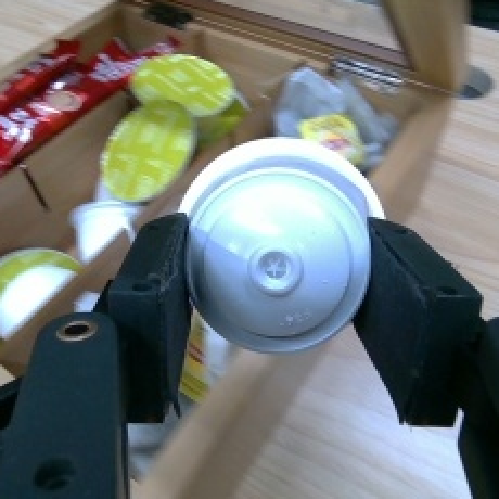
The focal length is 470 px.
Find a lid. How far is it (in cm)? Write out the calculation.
Position in the image: (280, 202)
Edge pixels: (250, 348), (298, 139)
Size in pixels = √((298 − 250)² + (348 − 139)²) = 214 px
Physical size ≈ 4.3 cm
Depth = focal length × physical size / size in pixels = 470 × 4.3 / 214 = 9.4 cm
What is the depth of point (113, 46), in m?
0.313
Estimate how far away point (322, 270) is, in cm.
8.9
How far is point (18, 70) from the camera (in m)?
0.268
